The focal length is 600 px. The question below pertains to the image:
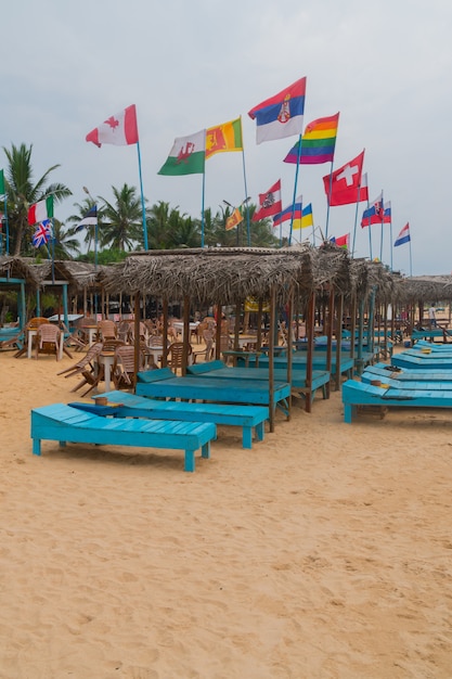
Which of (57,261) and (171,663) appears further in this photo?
(57,261)

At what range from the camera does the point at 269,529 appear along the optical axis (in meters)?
4.45

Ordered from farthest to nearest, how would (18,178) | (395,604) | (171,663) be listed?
(18,178)
(395,604)
(171,663)

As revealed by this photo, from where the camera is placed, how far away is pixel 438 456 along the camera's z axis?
6754 mm

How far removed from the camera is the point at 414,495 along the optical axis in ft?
17.5

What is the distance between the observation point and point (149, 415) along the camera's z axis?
7.36 m

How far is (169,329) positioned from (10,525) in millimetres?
14923

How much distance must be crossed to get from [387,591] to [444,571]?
1.66ft

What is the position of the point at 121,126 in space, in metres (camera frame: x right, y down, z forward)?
(-1.69, -3.46, 9.69)

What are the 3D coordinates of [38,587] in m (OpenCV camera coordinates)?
(-1.08, 1.43, 3.45)

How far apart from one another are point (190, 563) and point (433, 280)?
22.6 meters

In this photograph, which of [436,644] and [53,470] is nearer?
[436,644]

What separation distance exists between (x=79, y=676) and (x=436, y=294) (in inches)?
943

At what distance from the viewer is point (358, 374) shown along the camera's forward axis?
14195 mm

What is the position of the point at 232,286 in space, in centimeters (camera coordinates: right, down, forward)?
(9, -74, 837)

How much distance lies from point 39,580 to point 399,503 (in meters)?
3.02

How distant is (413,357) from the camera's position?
46.6ft

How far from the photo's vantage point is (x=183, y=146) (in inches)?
388

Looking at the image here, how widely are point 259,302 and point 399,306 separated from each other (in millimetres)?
16347

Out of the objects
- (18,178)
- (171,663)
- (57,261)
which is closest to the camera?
(171,663)

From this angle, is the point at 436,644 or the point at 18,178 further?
the point at 18,178

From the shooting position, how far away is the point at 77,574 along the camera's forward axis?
3637 mm

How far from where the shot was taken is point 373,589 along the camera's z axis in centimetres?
350
